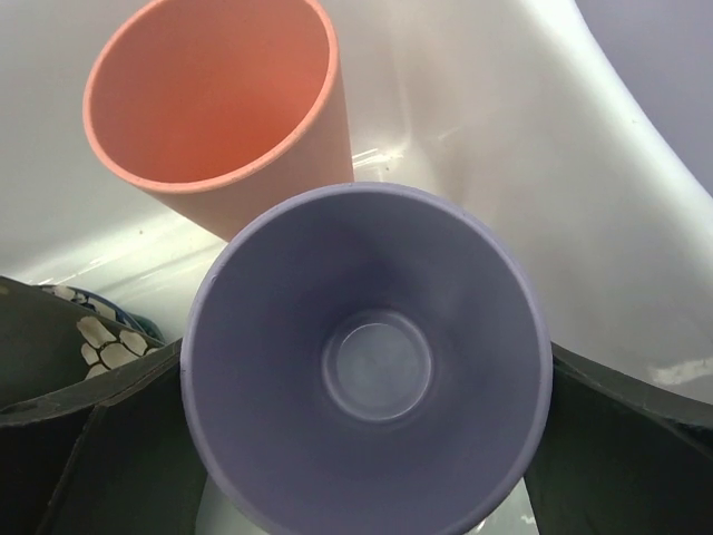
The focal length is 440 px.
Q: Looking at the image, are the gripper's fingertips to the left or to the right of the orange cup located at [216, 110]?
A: Right
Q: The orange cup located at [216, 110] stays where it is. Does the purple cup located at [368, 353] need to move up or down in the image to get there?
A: Up
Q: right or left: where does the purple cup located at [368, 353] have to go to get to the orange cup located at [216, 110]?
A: Left
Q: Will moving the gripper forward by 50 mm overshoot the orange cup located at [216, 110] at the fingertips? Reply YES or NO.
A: NO
